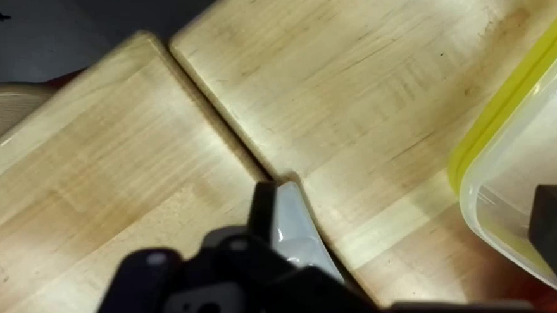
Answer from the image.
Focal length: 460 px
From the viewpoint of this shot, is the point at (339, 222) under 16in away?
yes
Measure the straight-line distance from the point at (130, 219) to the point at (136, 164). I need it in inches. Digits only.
1.6
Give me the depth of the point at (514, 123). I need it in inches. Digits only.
9.3
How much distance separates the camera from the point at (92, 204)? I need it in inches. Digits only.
13.4
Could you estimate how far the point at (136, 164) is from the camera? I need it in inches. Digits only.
13.0
